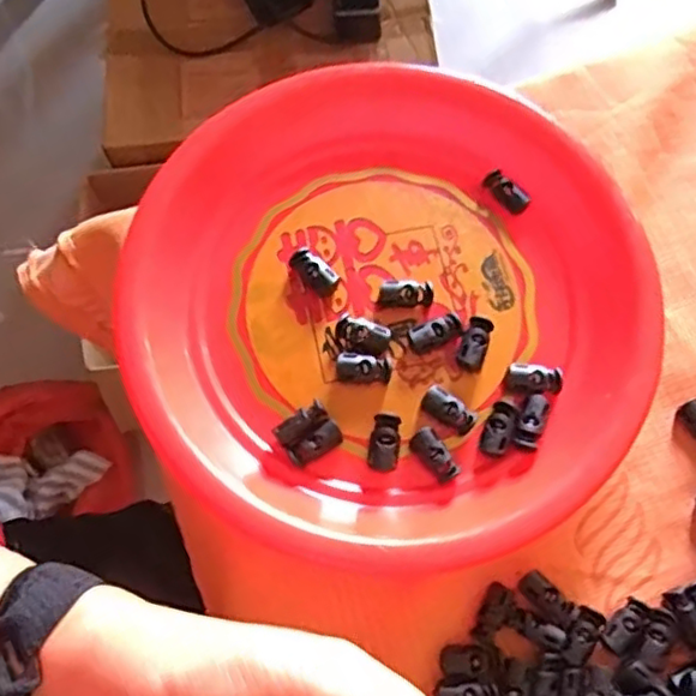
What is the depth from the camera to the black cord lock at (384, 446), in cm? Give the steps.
Opposite edges: (388, 413), (380, 471)
True span across the line of sight: about 2.8 cm
Span in pixels = sqrt((388 - 380)^2 + (471 - 413)^2) = 59 px
Focal length: about 740 px
Depth = focal length * true span / span in pixels = 740 * 2.8 / 59 = 35.1 cm
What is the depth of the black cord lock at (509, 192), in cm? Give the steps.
Opposite edges: (486, 176), (526, 209)
True span across the line of sight: about 2.8 cm
Span in pixels = sqrt((526 - 486)^2 + (209 - 176)^2) = 52 px
Depth = focal length * true span / span in pixels = 740 * 2.8 / 52 = 39.8 cm
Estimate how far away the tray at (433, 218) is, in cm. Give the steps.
Opposite edges: (113, 313), (662, 310)
True span across the line of sight: about 27.6 cm
Span in pixels = sqrt((662 - 113)^2 + (313 - 310)^2) = 549 px
Depth = focal length * true span / span in pixels = 740 * 27.6 / 549 = 37.2 cm
